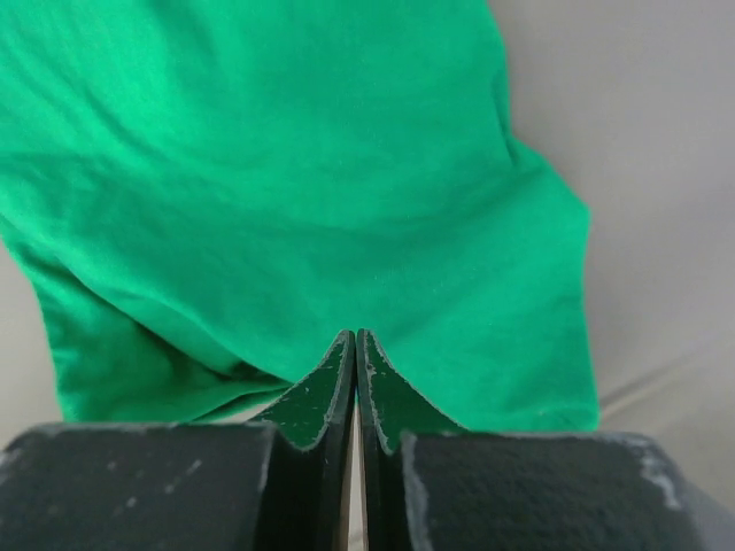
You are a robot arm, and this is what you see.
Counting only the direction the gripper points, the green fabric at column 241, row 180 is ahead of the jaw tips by 88 mm.
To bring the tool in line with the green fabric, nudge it left.
